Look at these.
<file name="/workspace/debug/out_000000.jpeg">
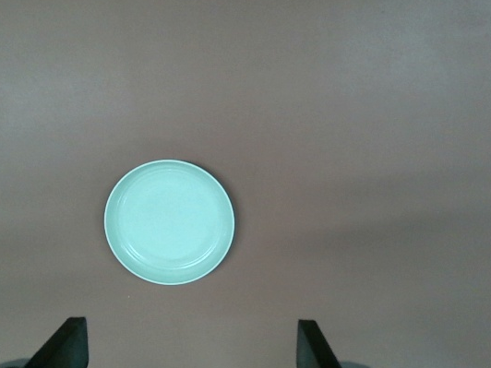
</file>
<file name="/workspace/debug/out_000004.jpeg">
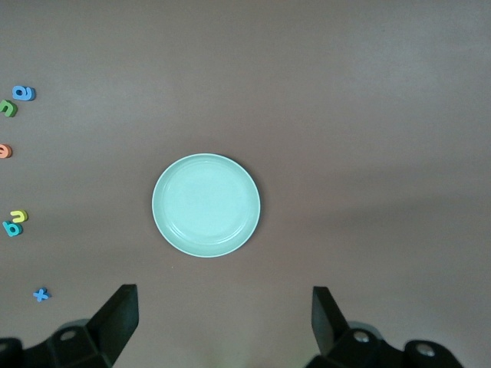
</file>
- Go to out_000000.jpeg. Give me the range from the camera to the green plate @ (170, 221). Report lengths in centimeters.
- 56.6cm
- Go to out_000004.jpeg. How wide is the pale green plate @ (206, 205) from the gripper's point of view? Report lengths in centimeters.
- 20.1cm
